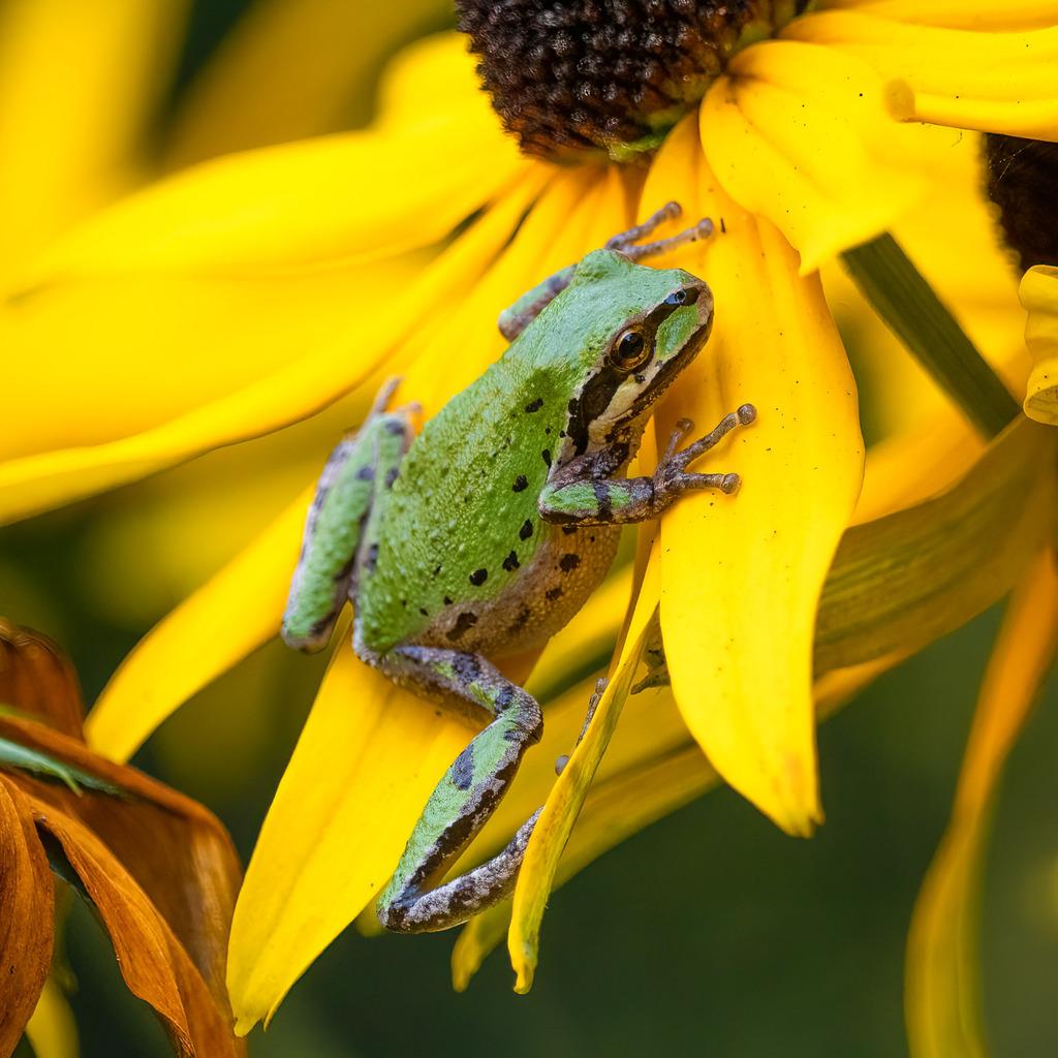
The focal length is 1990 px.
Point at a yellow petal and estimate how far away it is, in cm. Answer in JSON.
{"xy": [770, 514], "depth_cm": 9.8}
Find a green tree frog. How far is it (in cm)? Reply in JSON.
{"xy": [504, 531], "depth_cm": 12.2}
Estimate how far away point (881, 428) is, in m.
0.127
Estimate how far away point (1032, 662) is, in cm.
11.4
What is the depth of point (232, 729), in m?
0.136
